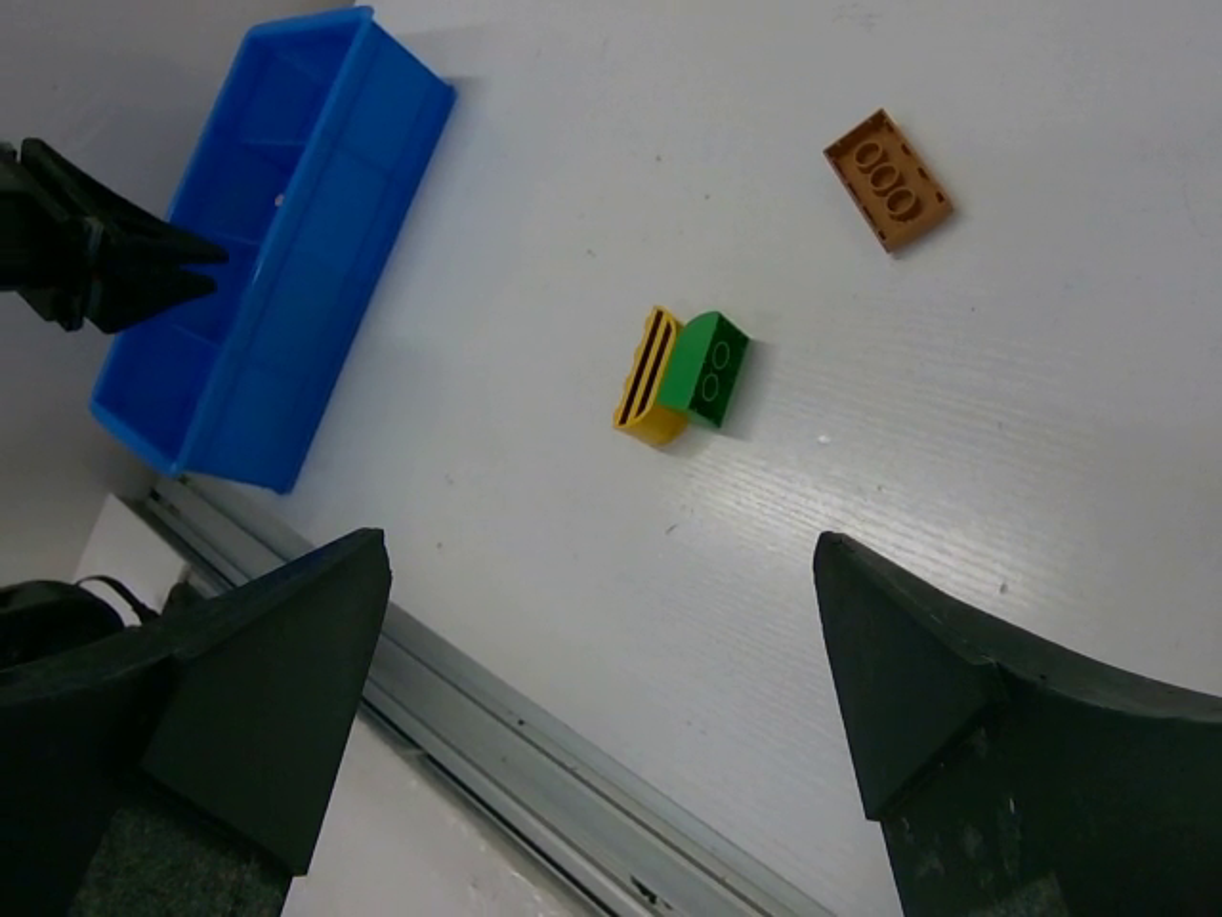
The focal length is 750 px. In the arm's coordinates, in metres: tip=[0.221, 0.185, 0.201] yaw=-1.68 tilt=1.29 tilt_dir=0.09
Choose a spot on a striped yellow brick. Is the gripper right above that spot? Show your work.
Striped yellow brick: at (650, 377)
Where the gripper would land: (889, 638)
Error right in the image ≈ -0.087 m
Error up in the image ≈ 0.122 m
Image right, in the arm's axes = (cos(yaw), sin(yaw)) = (cos(-1.68), sin(-1.68)) = (-0.109, -0.994)
Image up, in the arm's axes = (-sin(yaw), cos(yaw)) = (0.994, -0.109)
Move = error right × image right + error up × image up = -0.087 × (-0.109, -0.994) + 0.122 × (0.994, -0.109) = (0.131, 0.073) m
Target = tip + move = (0.221, 0.185) + (0.131, 0.073) = (0.352, 0.258) m
Distance to move = √(0.131² + 0.073²) = 0.150 m
Lined up (within 0.02 m)? 0.150 ≥ 0.02, so no
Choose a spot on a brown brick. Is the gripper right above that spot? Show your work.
Brown brick: at (888, 176)
Where the gripper would land: (889, 638)
Error right in the image ≈ 0.028 m
Error up in the image ≈ 0.198 m
Image right, in the arm's axes = (cos(yaw), sin(yaw)) = (cos(-1.68), sin(-1.68)) = (-0.109, -0.994)
Image up, in the arm's axes = (-sin(yaw), cos(yaw)) = (0.994, -0.109)
Move = error right × image right + error up × image up = 0.028 × (-0.109, -0.994) + 0.198 × (0.994, -0.109) = (0.194, -0.049) m
Target = tip + move = (0.221, 0.185) + (0.194, -0.049) = (0.415, 0.136) m
Distance to move = √(0.194² + (-0.049)²) = 0.200 m
Lined up (within 0.02 m)? 0.200 ≥ 0.02, so no
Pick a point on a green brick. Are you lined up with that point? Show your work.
Green brick: at (713, 367)
Where the gripper would land: (889, 638)
Error right in the image ≈ -0.059 m
Error up in the image ≈ 0.123 m
Image right, in the arm's axes = (cos(yaw), sin(yaw)) = (cos(-1.68), sin(-1.68)) = (-0.109, -0.994)
Image up, in the arm's axes = (-sin(yaw), cos(yaw)) = (0.994, -0.109)
Move = error right × image right + error up × image up = -0.059 × (-0.109, -0.994) + 0.123 × (0.994, -0.109) = (0.129, 0.045) m
Target = tip + move = (0.221, 0.185) + (0.129, 0.045) = (0.350, 0.230) m
Distance to move = √(0.129² + 0.045²) = 0.137 m
Lined up (within 0.02 m)? 0.137 ≥ 0.02, so no
